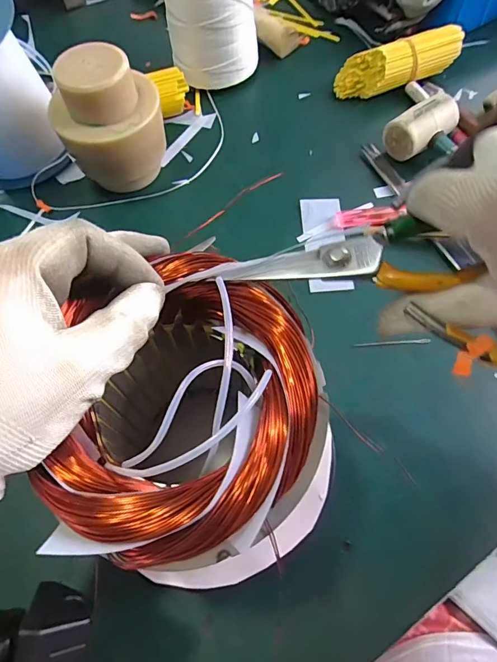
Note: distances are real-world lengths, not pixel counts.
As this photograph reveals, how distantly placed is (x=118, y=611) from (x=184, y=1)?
60.8cm

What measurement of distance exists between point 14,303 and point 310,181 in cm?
40.6

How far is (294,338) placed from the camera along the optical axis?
0.20 metres

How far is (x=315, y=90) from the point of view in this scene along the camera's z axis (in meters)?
0.57

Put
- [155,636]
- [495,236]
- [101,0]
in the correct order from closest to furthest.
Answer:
[495,236] → [155,636] → [101,0]

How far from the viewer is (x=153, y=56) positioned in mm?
652

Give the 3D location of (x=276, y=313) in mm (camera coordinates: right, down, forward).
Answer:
(14, -8, 201)

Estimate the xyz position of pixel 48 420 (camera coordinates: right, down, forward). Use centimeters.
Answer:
(-7.7, 3.5, 16.2)

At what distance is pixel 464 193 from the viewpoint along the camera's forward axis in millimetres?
154

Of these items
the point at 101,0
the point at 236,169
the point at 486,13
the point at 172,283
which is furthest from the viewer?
the point at 101,0

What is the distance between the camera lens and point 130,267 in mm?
192

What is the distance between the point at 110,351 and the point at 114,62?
0.35 metres

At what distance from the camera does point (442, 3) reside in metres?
0.55

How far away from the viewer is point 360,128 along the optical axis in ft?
1.75

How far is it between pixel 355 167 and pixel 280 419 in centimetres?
41.1

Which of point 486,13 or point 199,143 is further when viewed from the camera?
point 486,13

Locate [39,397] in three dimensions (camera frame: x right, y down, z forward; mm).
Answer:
(-78, 25, 157)

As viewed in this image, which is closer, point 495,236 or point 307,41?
point 495,236

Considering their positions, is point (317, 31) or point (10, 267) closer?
point (10, 267)

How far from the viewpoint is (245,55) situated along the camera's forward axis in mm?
552

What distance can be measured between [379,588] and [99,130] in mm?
475

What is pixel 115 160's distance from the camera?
0.43m
